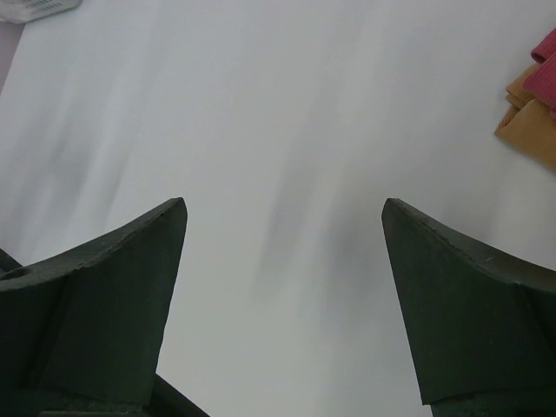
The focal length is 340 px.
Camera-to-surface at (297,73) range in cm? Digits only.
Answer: 26.6
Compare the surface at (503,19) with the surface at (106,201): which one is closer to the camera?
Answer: surface at (503,19)
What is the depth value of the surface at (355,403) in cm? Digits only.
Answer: 20.1
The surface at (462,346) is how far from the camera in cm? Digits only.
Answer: 8.8
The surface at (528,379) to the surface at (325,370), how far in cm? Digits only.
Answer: 16.6
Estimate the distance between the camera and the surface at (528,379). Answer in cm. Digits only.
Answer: 6.5
